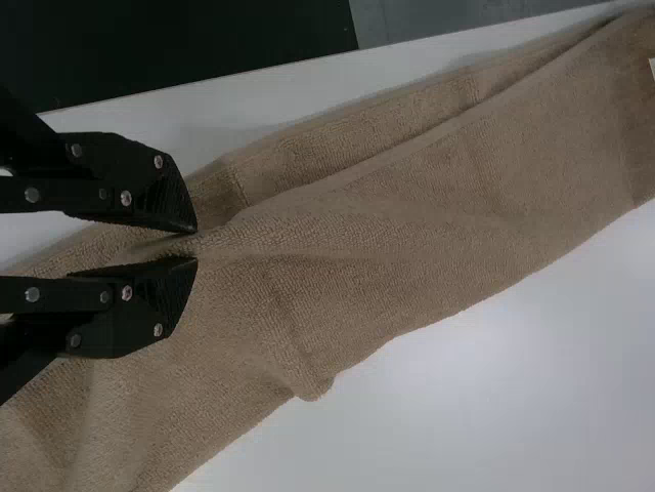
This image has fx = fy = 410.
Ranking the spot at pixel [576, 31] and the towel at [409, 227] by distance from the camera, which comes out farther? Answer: the spot at pixel [576, 31]
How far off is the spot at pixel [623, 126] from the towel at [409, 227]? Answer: roughly 23.4 cm
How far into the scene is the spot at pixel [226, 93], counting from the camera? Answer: roughly 23.4 cm
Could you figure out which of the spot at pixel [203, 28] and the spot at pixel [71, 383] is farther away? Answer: the spot at pixel [203, 28]
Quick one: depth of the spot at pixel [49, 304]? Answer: roughly 11.3 cm
